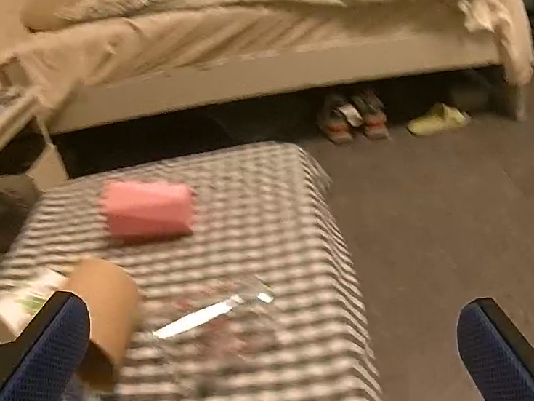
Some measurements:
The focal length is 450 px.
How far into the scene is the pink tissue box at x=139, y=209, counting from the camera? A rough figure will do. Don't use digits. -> four hundred seventy-seven millimetres
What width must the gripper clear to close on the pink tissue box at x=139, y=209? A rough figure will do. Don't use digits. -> sixty-three millimetres
